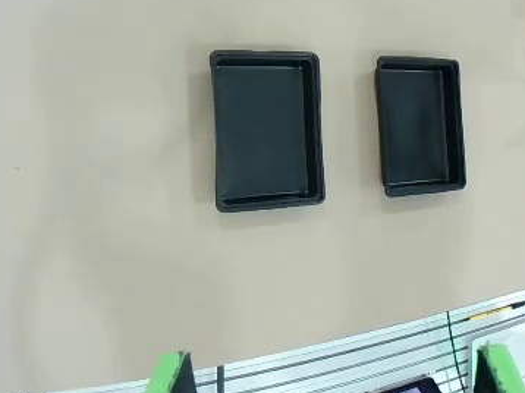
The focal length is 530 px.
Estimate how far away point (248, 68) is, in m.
0.636
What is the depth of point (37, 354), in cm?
54.6
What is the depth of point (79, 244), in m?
0.565
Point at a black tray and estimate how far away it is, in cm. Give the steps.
Location: (267, 91)
Endpoints: (216, 132), (320, 128)
Span in the image = sqrt((320 - 216)^2 + (132 - 128)^2) = 104 px
Actual span ≈ 12.9 cm
Distance = focal length * actual span / span in the image = 530 * 12.9 / 104 = 65.7 cm
